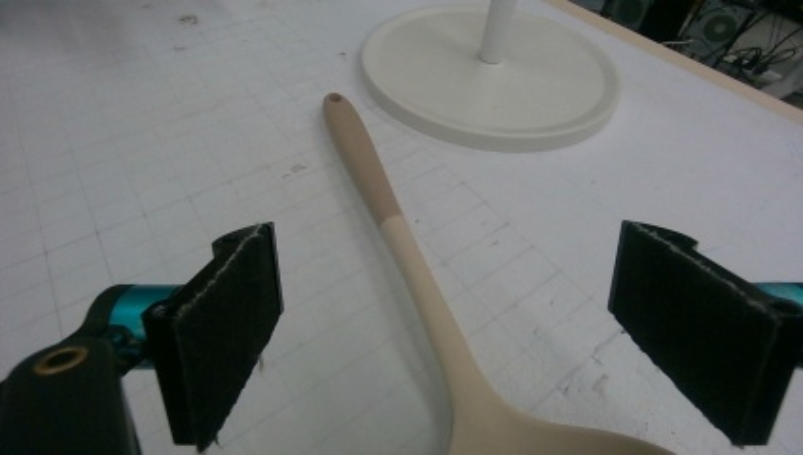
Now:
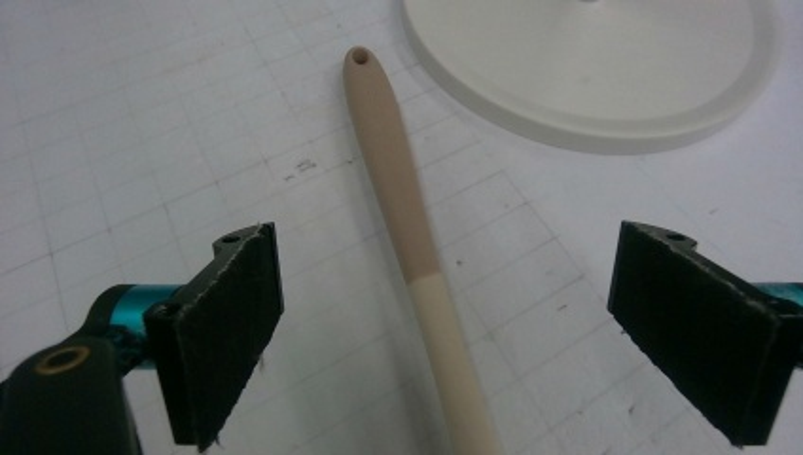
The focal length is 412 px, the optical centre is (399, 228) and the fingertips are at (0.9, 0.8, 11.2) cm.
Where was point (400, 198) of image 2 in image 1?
[371, 177]
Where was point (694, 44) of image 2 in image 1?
[568, 81]
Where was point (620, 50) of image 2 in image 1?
[518, 88]
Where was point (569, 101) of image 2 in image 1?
[485, 119]
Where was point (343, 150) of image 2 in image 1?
[325, 158]
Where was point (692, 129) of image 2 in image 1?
[581, 128]
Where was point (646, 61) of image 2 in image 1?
[537, 93]
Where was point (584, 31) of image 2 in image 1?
[492, 79]
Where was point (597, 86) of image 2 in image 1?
[504, 109]
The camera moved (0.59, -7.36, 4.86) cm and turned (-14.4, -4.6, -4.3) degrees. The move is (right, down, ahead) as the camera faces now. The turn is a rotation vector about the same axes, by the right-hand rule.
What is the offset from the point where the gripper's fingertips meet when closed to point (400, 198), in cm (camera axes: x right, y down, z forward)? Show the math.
In image 1: (371, 177)
Lens distortion: small
Corrected for the turn = (371, 177) rotated by (14.4, 4.6, 4.3) degrees = (412, 65)
Disparity in y = 65 − 198 = -133 px
Pixels from centre = 65 − 228 = -163 px
Depth = (focal length × move down − pixels from centre × move ahead) ÷ disparity = (412 × (-7.36) − (-163) × 4.86) ÷ (-133) = (-3032.32 − (-792.18)) ÷ (-133) = -2240.14 ÷ (-133) = 16.8 cm
Right of the camera = (x − centre x) × depth ÷ focal length = (400 − 399) × 16.8 ÷ 412 = 0.0 cm
Down from the camera = (y − centre y) × depth ÷ focal length = (198 − 228) × 16.8 ÷ 412 = -1.2 cm
From the fingertips = (right, down, depth) − fingertips = (0.0, -1.2, 16.8) − (0.9, 0.8, 11.2) = (-0.9, -2.0, 5.6) cm
Between the fingers? no
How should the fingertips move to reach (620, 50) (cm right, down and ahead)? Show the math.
In image 1: (518, 88)
Lens distortion: small
Corrected for the turn = (518, 88) rotated by (14.4, 4.6, 4.3) degrees = (589, -35)
Disparity in y = -35 − 50 = -85 px
Pixels from centre = -35 − 228 = -263 px
Depth = (focal length × move down − pixels from centre × move ahead) ÷ disparity = (412 × (-7.36) − (-263) × 4.86) ÷ (-85) = (-3032.32 − (-1278.18)) ÷ (-85) = -1754.14 ÷ (-85) = 20.6 cm
Right of the camera = (x − centre x) × depth ÷ focal length = (620 − 399) × 20.6 ÷ 412 = 11.1 cm
Down from the camera = (y − centre y) × depth ÷ focal length = (50 − 228) × 20.6 ÷ 412 = -8.9 cm
From the fingertips = (right, down, depth) − fingertips = (11.1, -8.9, 20.6) − (0.9, 0.8, 11.2) = (10.2, -9.7, 9.4) cm
Between the fingers? no
